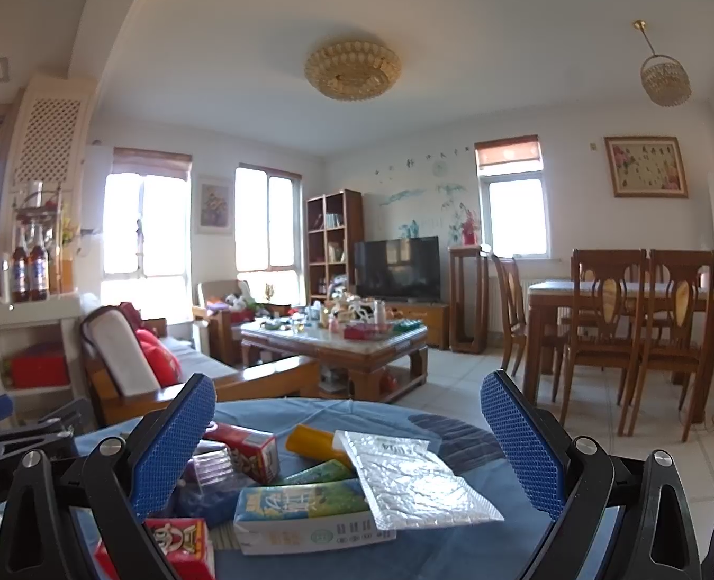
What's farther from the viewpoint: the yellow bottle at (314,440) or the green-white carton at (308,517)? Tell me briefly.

the yellow bottle

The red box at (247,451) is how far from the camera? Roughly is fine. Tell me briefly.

Somewhere near 0.3 metres.

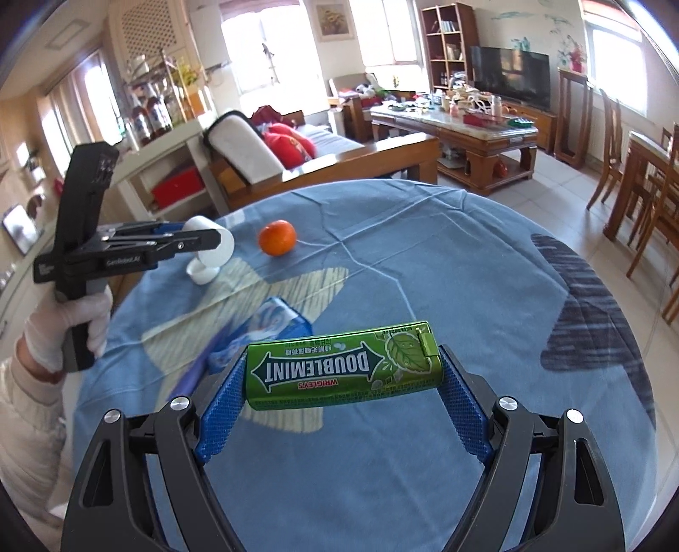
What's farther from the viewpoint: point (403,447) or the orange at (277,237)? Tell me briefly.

the orange at (277,237)

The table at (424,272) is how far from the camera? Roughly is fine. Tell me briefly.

Somewhere near 0.2 metres.

